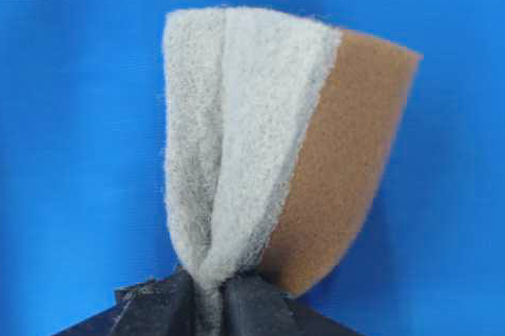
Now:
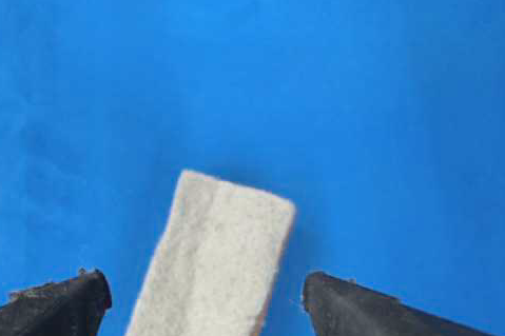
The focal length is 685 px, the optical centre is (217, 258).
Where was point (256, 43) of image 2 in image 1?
out of view
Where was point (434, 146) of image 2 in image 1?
out of view
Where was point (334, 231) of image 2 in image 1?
out of view
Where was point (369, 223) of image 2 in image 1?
out of view
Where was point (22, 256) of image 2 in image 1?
[150, 114]
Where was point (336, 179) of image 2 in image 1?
out of view
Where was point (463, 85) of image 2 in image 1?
out of view
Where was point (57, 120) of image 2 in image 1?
out of view
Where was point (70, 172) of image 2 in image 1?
out of view
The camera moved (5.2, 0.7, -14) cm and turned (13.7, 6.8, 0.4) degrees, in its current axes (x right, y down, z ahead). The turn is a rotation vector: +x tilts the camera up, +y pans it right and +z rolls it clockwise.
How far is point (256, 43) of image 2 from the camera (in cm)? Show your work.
Match in image 1: out of view, so can't triangulate
Depth: about 37.1 cm
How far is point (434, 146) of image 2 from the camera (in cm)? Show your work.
Match in image 1: out of view, so can't triangulate
Depth: about 35.5 cm
